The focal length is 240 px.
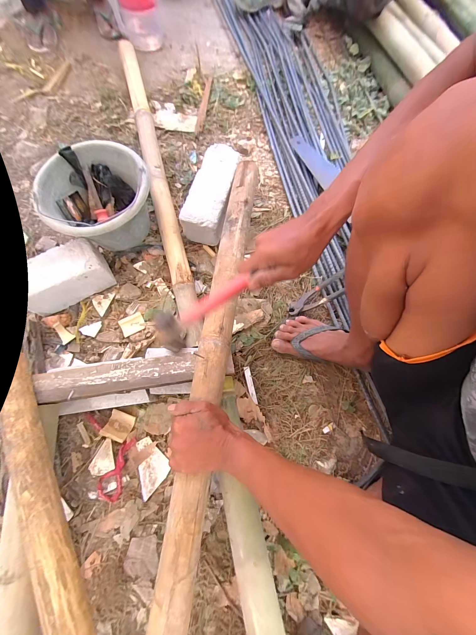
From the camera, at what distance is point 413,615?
156 millimetres

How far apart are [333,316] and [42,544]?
67.9 cm

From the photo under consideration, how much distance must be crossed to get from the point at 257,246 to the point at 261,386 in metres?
0.35

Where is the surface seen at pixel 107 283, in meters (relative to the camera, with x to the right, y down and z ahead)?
(-0.348, -0.090, 0.649)

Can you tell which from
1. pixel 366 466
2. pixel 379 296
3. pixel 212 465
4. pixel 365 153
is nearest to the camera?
pixel 379 296

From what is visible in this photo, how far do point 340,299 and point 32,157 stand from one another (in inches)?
40.85

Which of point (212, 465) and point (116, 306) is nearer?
point (212, 465)

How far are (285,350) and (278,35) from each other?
1283 millimetres

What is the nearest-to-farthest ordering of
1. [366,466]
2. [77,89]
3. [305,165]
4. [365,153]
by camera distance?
[365,153], [366,466], [305,165], [77,89]

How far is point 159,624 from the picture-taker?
1.138 ft

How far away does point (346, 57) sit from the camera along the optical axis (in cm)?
96.3

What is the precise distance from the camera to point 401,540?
0.19 m

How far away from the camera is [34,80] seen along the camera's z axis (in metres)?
0.87

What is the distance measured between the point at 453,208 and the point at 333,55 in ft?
4.30

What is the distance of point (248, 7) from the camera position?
995mm

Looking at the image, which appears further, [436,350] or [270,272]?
[270,272]

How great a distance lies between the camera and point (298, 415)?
553mm

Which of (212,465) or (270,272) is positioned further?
(212,465)

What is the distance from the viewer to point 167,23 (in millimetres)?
946

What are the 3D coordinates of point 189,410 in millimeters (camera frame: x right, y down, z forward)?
(-81, 154, 405)

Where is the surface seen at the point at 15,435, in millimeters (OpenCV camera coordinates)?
(-358, 189, 393)

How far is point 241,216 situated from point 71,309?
50.4 centimetres

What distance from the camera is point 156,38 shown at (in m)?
0.97
